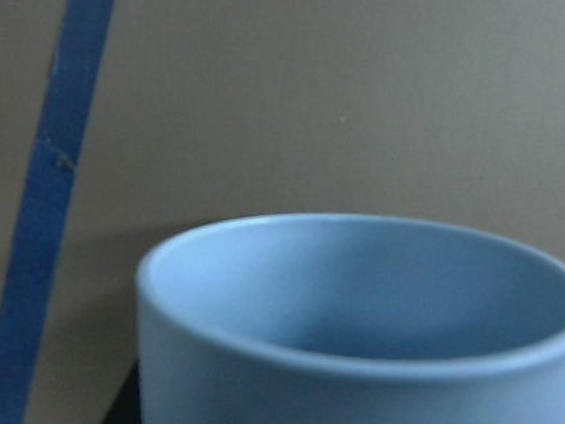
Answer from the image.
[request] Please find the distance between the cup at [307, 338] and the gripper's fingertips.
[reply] approx. 1.2 centimetres
